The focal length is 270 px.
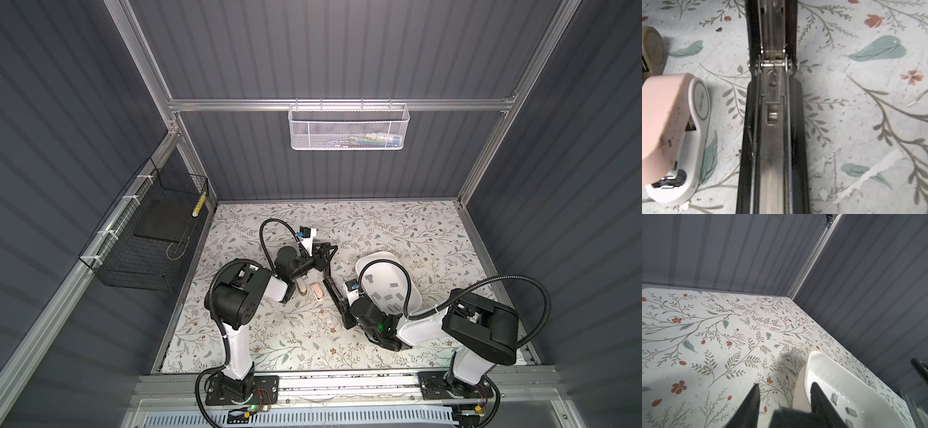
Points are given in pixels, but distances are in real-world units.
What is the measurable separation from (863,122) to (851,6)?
9.1 cm

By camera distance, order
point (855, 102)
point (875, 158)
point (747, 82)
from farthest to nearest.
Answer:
1. point (747, 82)
2. point (855, 102)
3. point (875, 158)

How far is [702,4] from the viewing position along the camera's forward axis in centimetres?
23.5

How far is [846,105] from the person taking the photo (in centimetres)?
15.8

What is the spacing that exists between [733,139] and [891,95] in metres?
0.092

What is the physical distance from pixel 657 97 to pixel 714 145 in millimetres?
39

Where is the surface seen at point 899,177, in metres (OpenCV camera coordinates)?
(0.054, 0.032, 0.129)

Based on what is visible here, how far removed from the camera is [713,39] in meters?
0.208

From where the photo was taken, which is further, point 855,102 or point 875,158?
point 855,102

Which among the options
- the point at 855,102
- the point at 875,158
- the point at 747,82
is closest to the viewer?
the point at 875,158

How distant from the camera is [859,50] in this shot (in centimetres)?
18.1

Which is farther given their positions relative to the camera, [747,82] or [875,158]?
[747,82]

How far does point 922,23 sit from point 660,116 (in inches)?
6.46

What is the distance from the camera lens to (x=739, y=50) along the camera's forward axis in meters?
0.197

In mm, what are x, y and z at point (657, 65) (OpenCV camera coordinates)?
(-88, -26, 191)

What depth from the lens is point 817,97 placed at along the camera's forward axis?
0.163m

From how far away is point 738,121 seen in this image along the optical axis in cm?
16.2

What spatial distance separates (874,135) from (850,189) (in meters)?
0.031

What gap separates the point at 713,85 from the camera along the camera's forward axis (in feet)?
0.597

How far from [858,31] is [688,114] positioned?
0.119m

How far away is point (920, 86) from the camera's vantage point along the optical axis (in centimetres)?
15.9

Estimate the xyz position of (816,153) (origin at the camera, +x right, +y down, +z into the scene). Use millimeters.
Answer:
(16, 23, 142)
